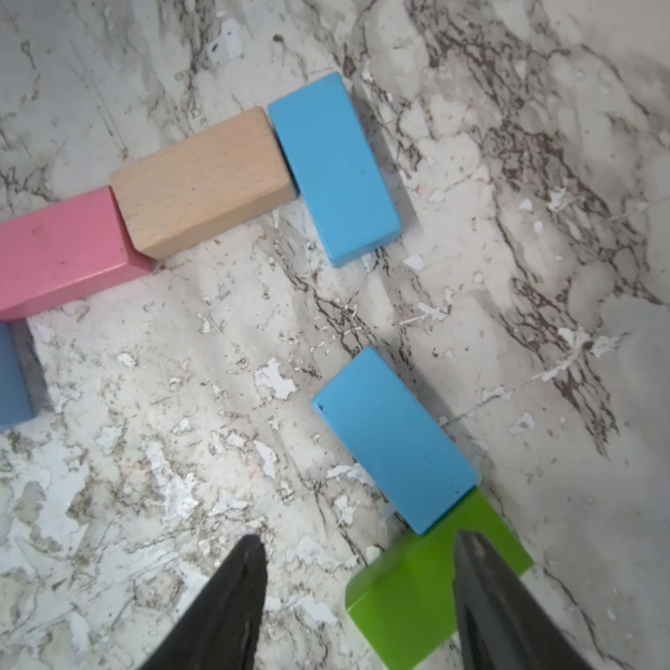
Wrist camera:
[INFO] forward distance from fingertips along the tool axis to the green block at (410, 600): 1.8 cm
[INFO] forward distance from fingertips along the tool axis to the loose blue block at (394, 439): 4.2 cm
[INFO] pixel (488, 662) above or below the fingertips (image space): Below
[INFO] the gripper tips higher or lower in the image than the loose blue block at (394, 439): Lower
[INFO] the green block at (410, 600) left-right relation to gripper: Right
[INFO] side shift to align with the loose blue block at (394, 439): Right: 1.4 cm
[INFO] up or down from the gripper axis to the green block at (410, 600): Down
